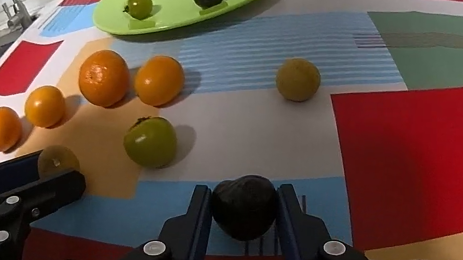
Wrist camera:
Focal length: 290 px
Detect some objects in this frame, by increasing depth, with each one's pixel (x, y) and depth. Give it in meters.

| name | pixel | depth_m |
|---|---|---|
| green tomato | [151, 142] | 0.144 |
| yellow-brown round fruit | [297, 79] | 0.165 |
| orange fruit | [160, 80] | 0.177 |
| orange fruit | [104, 78] | 0.180 |
| orange fruit | [45, 106] | 0.181 |

